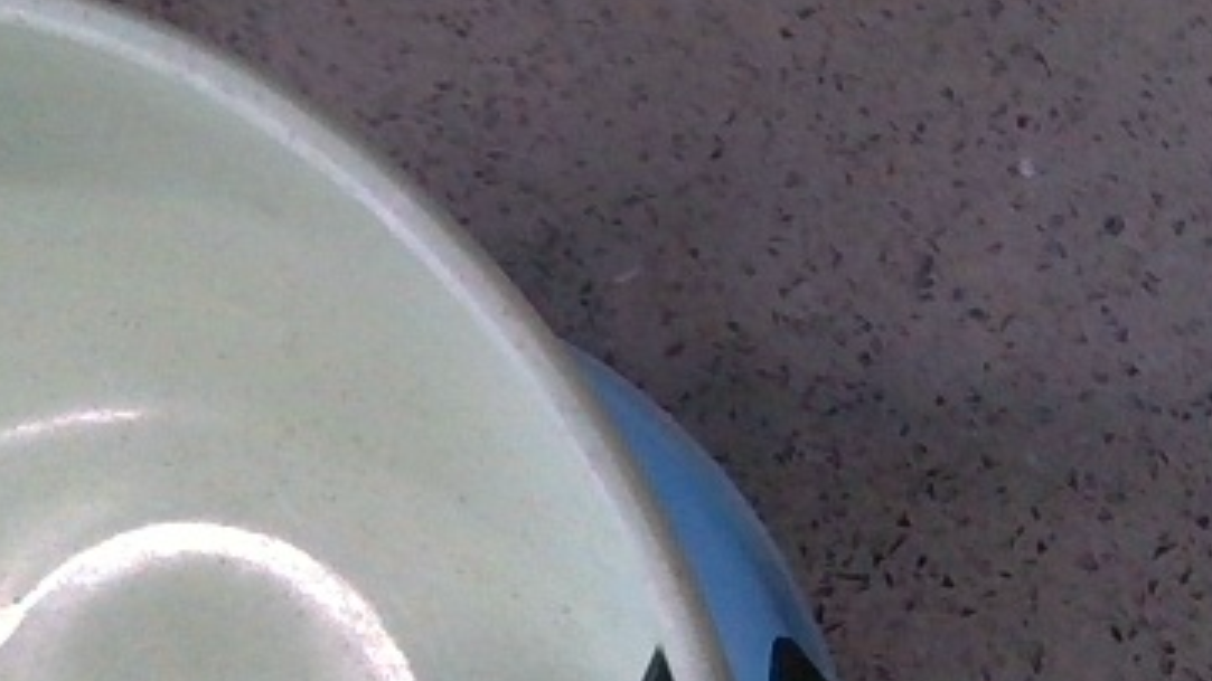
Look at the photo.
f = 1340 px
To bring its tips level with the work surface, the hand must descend 10 cm.
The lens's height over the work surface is 21 cm.
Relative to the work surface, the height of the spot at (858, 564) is 0 cm.
